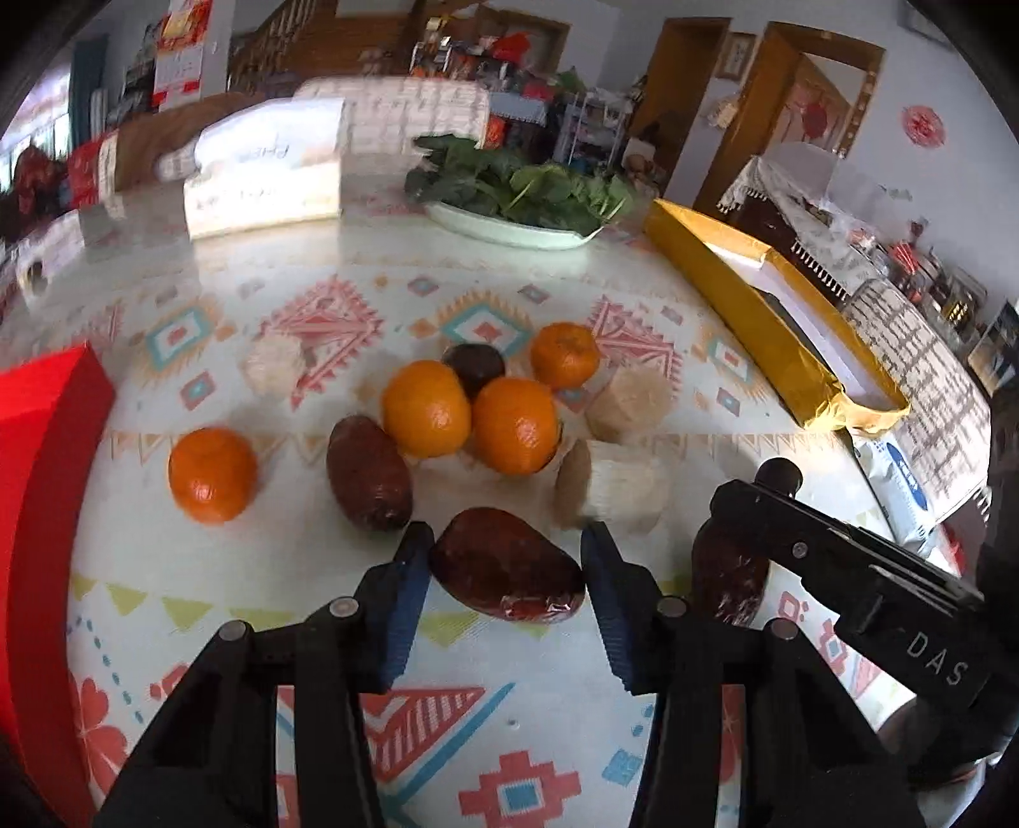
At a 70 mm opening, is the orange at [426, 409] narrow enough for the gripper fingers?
yes
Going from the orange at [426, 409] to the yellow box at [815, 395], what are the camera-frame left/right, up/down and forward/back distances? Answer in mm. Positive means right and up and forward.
(239, 17, 83)
